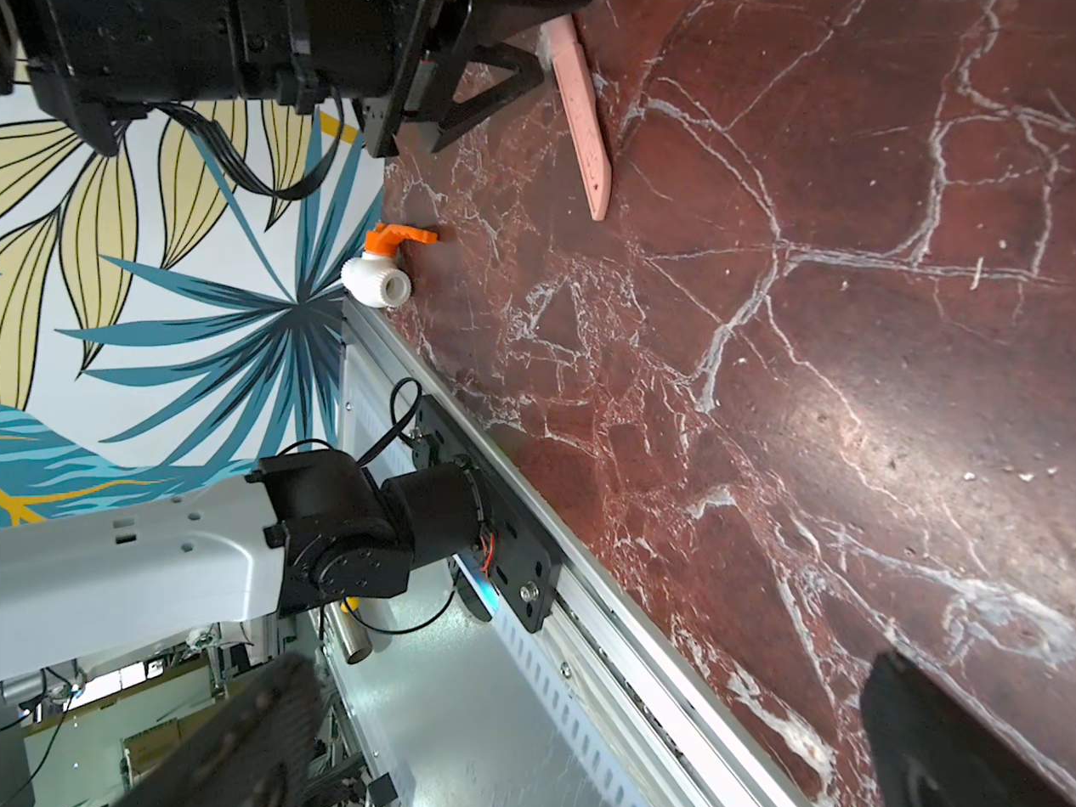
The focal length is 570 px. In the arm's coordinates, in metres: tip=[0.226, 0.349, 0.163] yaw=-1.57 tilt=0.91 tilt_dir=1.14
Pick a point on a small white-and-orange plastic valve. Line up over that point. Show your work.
Small white-and-orange plastic valve: at (376, 281)
Where the gripper would land: (931, 477)
Gap right in the image ≈ -0.415 m
Gap up in the image ≈ 0.056 m
Image right, in the arm's axes = (cos(yaw), sin(yaw)) = (cos(-1.57), sin(-1.57)) = (0.001, -1.000)
Image up, in the arm's axes = (-sin(yaw), cos(yaw)) = (1.000, 0.001)
Move = gap right × image right + gap up × image up = -0.415 × (0.001, -1.000) + 0.056 × (1.000, 0.001) = (0.056, 0.415) m
New position = tip + move = (0.226, 0.349) + (0.056, 0.415) = (0.282, 0.764) m
Distance to move = √(0.056² + 0.415²) = 0.419 m
Already lined up (within 0.02 m)? 0.419 ≥ 0.02, so no
